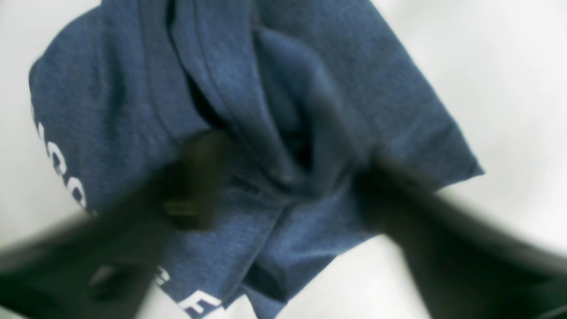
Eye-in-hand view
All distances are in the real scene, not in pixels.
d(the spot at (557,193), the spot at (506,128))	2.4 inches
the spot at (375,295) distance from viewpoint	7.5 inches
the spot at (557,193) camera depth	7.2 inches
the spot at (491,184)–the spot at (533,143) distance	1.8 inches
